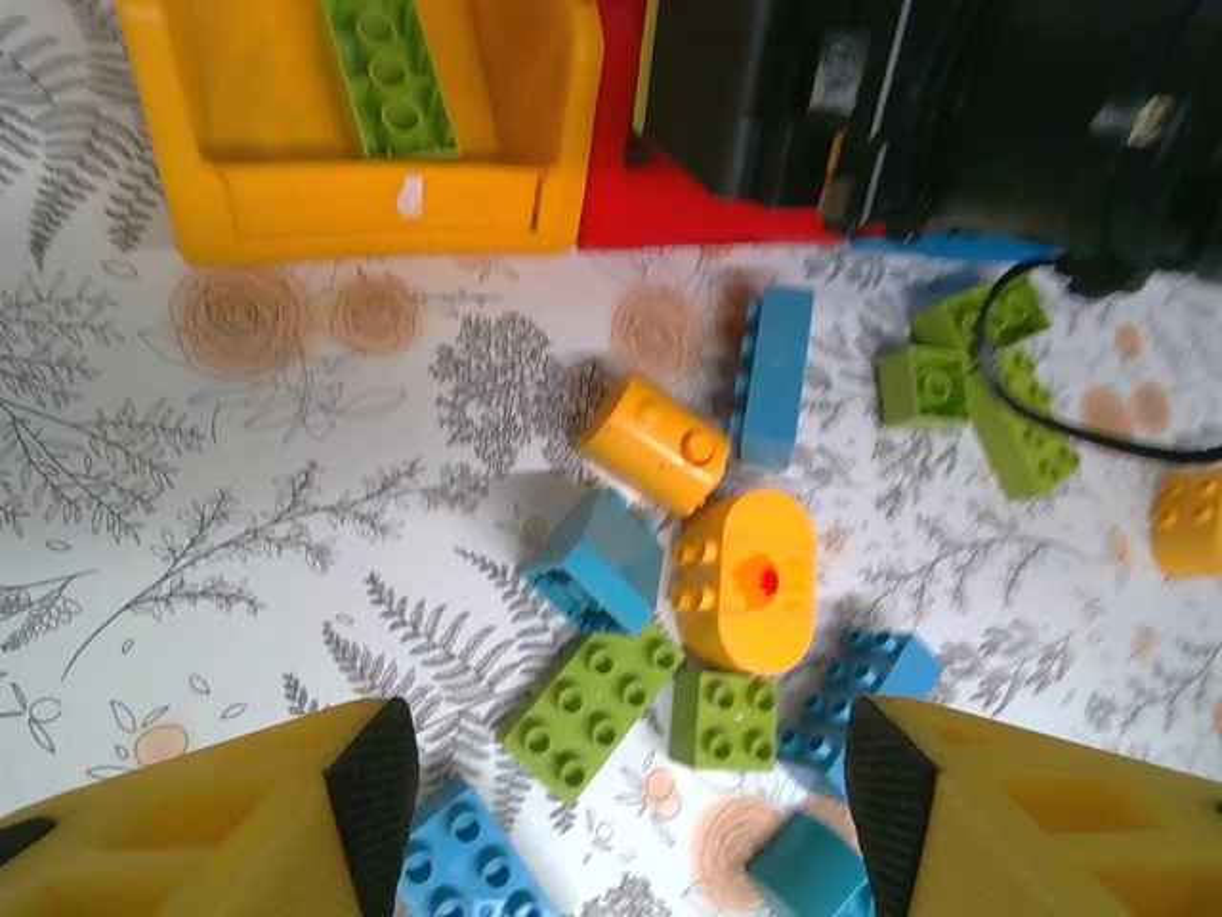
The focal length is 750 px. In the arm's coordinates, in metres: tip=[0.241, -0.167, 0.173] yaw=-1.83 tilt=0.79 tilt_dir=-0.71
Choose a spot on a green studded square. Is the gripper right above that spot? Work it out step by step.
Green studded square: pixel (592, 711)
Spot straight below the gripper: (429, 679)
Error right in the picture ≈ 0.052 m
Error up in the picture ≈ -0.011 m
Picture right, in the arm's axes = (cos(yaw), sin(yaw)) = (cos(-1.83), sin(-1.83)) = (-0.256, -0.967)
Picture up, in the arm's axes = (-sin(yaw), cos(yaw)) = (0.967, -0.256)
Move = error right × picture right + error up × picture up = 0.052 × (-0.256, -0.967) + (-0.011) × (0.967, -0.256) = (-0.024, -0.047) m
New position = tip + move = (0.241, -0.167) + (-0.024, -0.047) = (0.217, -0.214) m
Distance to move = √((-0.024)² + (-0.047)²) = 0.053 m
Lined up (within 0.02 m)? 0.053 ≥ 0.02, so no
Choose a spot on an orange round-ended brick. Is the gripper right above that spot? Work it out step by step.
Orange round-ended brick: pixel (745, 579)
Spot straight below the gripper: (429, 679)
Error right in the picture ≈ 0.099 m
Error up in the picture ≈ 0.031 m
Picture right, in the arm's axes = (cos(yaw), sin(yaw)) = (cos(-1.83), sin(-1.83)) = (-0.256, -0.967)
Picture up, in the arm's axes = (-sin(yaw), cos(yaw)) = (0.967, -0.256)
Move = error right × picture right + error up × picture up = 0.099 × (-0.256, -0.967) + 0.031 × (0.967, -0.256) = (0.005, -0.104) m
New position = tip + move = (0.241, -0.167) + (0.005, -0.104) = (0.246, -0.271) m
Distance to move = √(0.005² + (-0.104)²) = 0.104 m
Lined up (within 0.02 m)? 0.104 ≥ 0.02, so no
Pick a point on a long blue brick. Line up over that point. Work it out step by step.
Long blue brick: pixel (774, 373)
Spot straight below the gripper: (429, 679)
Error right in the picture ≈ 0.114 m
Error up in the picture ≈ 0.107 m
Picture right, in the arm's axes = (cos(yaw), sin(yaw)) = (cos(-1.83), sin(-1.83)) = (-0.256, -0.967)
Picture up, in the arm's axes = (-sin(yaw), cos(yaw)) = (0.967, -0.256)
Move = error right × picture right + error up × picture up = 0.114 × (-0.256, -0.967) + 0.107 × (0.967, -0.256) = (0.074, -0.138) m
New position = tip + move = (0.241, -0.167) + (0.074, -0.138) = (0.315, -0.305) m
Distance to move = √(0.074² + (-0.138)²) = 0.157 m
Lined up already (within 0.02 m)? 0.157 ≥ 0.02, so no
